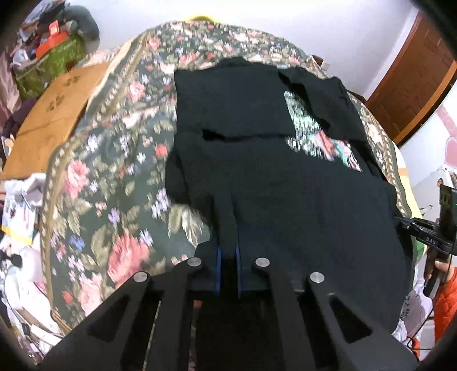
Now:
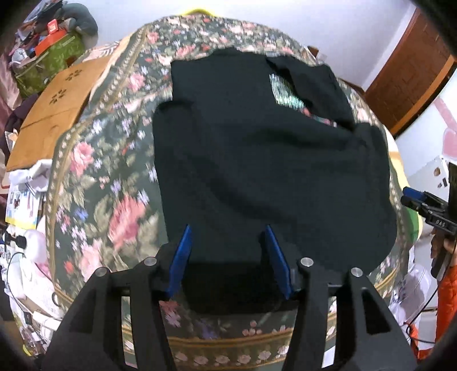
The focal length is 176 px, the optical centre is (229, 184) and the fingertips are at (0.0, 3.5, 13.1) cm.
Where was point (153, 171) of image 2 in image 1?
[156, 205]
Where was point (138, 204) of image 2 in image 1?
[141, 245]
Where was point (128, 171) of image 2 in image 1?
[128, 201]
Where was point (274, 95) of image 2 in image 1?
[289, 114]
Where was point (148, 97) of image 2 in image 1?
[149, 111]
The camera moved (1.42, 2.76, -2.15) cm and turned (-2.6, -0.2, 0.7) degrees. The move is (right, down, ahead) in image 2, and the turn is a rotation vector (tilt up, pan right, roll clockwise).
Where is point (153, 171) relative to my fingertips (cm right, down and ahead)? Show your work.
In image 1: (156, 205)
Lens distortion: too large to triangulate
Estimated depth ≈ 17.2 cm
Right of the camera ≈ -8.0 cm
Down from the camera ≈ -1.4 cm
From the fingertips = (right, down, depth) − fingertips = (-8.0, -1.4, 17.2) − (0.0, 3.5, 13.1) = (-8.0, -4.9, 4.1) cm
Between the fingers? no
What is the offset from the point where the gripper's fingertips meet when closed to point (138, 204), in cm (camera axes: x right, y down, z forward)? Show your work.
In image 1: (141, 245)
Lens distortion: too large to triangulate
Estimated depth ≈ 15.3 cm
Right of the camera ≈ -8.8 cm
Down from the camera ≈ 2.0 cm
From the fingertips = (right, down, depth) − fingertips = (-8.8, 2.0, 15.3) − (0.0, 3.5, 13.1) = (-8.8, -1.5, 2.2) cm
Between the fingers? no
